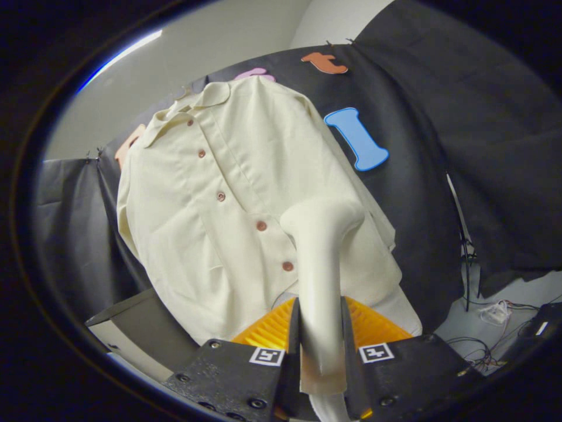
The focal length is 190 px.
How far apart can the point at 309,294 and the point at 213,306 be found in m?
0.210

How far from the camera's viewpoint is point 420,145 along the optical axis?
0.572 meters

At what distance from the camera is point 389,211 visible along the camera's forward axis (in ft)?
1.961

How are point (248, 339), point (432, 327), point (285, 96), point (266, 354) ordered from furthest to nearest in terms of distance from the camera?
point (432, 327) → point (285, 96) → point (248, 339) → point (266, 354)

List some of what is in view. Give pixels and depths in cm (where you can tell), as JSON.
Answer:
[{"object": "cream garment steamer", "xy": [321, 258]}, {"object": "cream button-up shirt", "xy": [224, 193], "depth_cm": 28.7}]

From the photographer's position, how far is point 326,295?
0.391 ft

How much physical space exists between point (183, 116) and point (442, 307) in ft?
4.206

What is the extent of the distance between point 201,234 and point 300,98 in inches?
13.00

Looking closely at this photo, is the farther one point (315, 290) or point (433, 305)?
point (433, 305)

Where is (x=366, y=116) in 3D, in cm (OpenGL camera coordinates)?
(32.6, 45.2, -64.2)

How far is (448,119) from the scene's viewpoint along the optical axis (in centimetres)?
48.1

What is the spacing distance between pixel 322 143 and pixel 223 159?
0.162m

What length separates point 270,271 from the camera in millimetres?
266

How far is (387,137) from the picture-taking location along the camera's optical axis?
1.996 ft

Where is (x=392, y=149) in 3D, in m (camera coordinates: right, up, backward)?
(0.405, 0.277, -0.599)

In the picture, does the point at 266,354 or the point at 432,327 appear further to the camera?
the point at 432,327

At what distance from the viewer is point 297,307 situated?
0.398 feet

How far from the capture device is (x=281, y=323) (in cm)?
10.1
